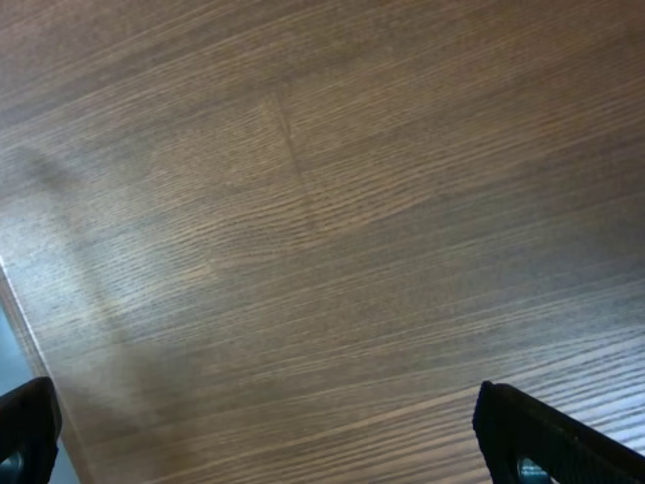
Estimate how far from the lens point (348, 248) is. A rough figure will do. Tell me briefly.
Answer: Roughly 29 centimeters from the viewpoint.
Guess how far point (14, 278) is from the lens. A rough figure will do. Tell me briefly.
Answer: The camera is 29 centimeters from point (14, 278).
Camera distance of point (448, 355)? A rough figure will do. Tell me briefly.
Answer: 29 centimeters or so.
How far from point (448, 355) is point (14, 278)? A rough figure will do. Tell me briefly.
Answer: The distance is about 31 centimeters.
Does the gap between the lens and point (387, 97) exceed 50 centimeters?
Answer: No
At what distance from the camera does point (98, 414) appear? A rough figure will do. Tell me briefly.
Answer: I'd say 29 centimeters.
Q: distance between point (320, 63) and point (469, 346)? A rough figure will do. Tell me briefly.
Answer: It comes to 21 centimeters.
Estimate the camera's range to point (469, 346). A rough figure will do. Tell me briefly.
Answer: I'd estimate 29 centimeters.
